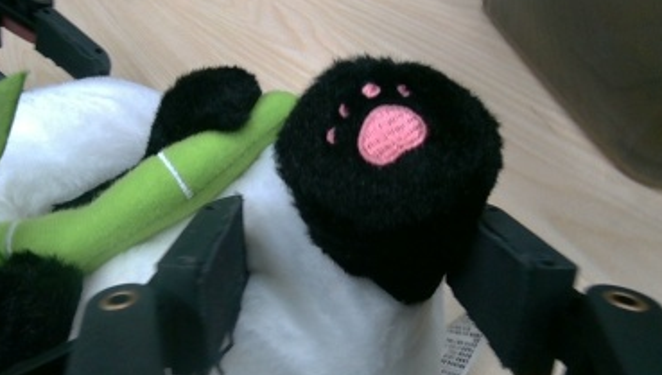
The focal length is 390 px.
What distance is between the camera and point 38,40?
183mm

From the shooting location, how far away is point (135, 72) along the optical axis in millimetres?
300

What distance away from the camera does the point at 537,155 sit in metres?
0.223

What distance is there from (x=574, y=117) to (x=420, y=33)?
12.2 centimetres

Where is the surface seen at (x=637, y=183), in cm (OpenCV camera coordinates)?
(15.8, -0.2, 20.7)

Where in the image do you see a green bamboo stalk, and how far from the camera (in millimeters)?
(139, 200), 95 millimeters

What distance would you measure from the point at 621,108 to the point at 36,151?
244 millimetres

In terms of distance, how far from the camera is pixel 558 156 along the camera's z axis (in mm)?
220

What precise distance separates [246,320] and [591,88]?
217 mm

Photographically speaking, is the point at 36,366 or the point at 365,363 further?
the point at 365,363

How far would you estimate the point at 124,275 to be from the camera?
8.2 cm

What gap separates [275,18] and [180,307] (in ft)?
1.011

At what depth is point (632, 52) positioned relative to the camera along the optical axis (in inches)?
7.08

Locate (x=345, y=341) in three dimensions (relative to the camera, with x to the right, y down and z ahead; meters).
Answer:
(0.003, 0.036, 0.089)

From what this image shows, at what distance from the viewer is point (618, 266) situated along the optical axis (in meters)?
0.183

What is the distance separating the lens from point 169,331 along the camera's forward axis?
5.9 cm

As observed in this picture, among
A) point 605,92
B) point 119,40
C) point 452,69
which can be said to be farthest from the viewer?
point 119,40

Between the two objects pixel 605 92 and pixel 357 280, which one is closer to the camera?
pixel 357 280
